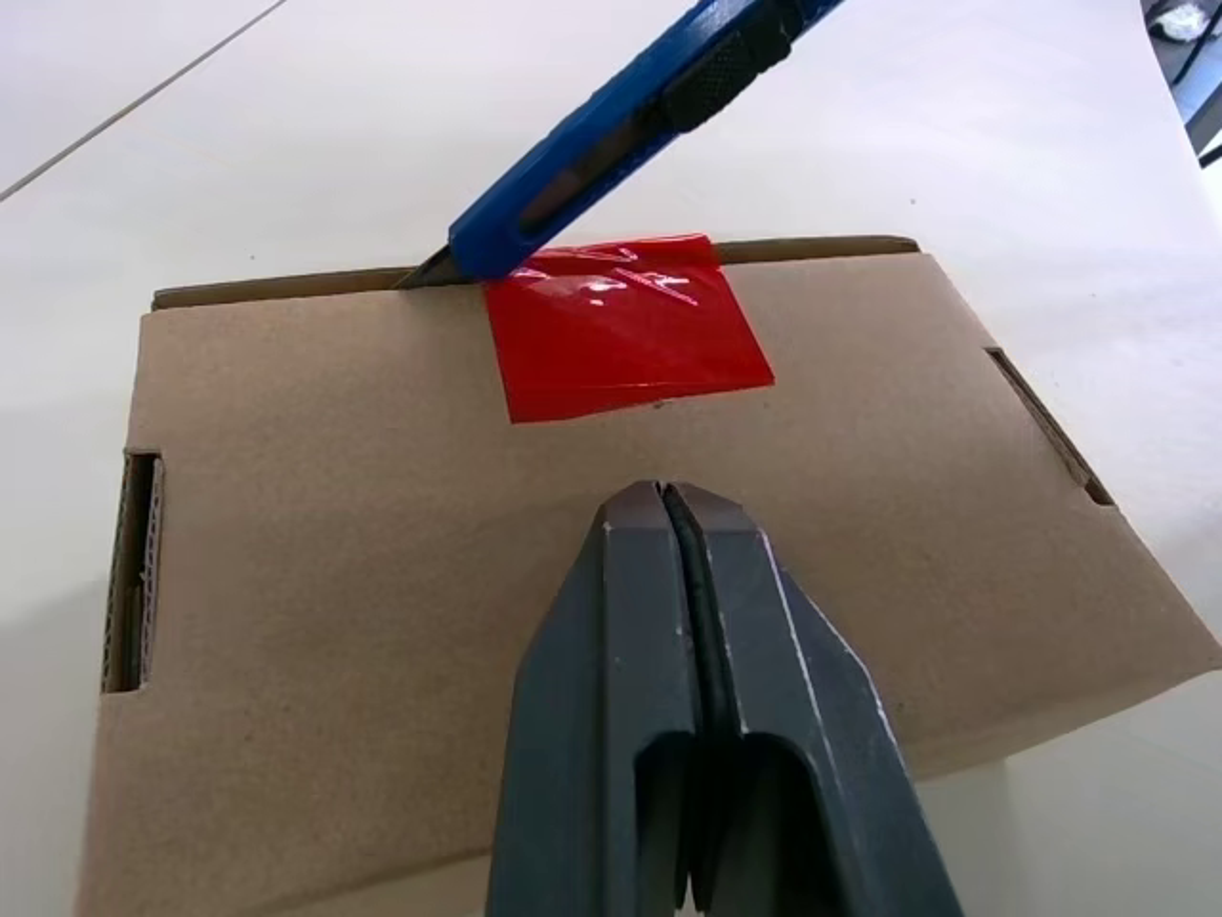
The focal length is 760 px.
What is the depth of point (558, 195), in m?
0.124
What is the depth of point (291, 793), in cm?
7.9
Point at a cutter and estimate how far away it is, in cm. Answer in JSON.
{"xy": [602, 144], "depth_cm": 11.8}
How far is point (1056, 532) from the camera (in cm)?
11.7
